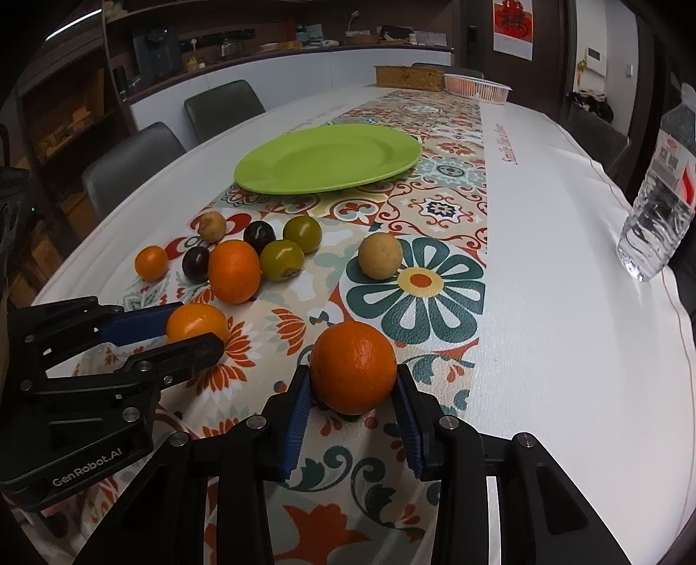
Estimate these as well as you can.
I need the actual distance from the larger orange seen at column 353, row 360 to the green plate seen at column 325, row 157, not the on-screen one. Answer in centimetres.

~27.9 cm

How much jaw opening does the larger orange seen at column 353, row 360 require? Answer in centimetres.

I'd estimate 3.5 cm.

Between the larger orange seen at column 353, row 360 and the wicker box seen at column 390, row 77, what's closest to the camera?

The larger orange, it seems.

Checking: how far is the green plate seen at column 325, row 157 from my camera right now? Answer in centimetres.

The depth is 29.4 cm.

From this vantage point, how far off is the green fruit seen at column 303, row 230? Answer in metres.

Its depth is about 0.175 m.

